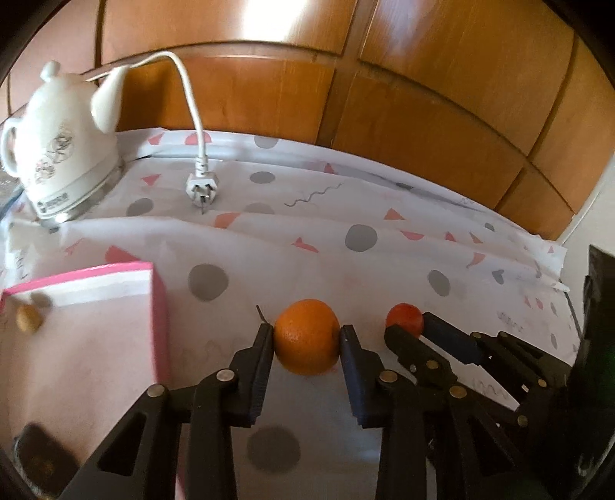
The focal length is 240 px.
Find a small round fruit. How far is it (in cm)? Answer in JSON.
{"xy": [306, 332], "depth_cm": 10.7}
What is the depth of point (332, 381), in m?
0.14
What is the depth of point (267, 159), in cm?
27.6
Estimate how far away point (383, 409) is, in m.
0.06
